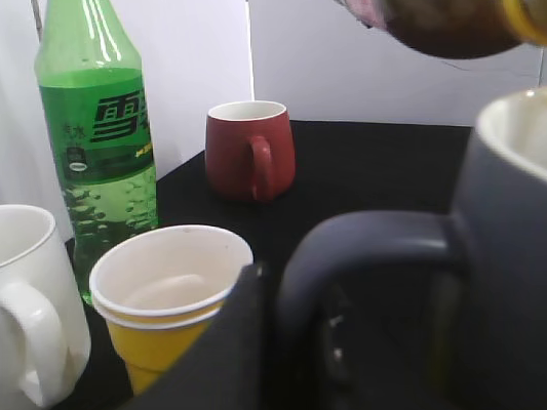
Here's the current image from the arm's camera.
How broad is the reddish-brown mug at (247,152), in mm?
Around 87 millimeters
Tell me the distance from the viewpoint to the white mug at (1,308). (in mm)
Around 241 millimeters
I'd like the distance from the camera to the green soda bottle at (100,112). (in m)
Around 0.294 meters
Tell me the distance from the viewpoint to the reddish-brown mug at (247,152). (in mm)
Around 461 millimeters
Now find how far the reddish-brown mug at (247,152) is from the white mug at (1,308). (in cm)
Around 25.7 centimeters
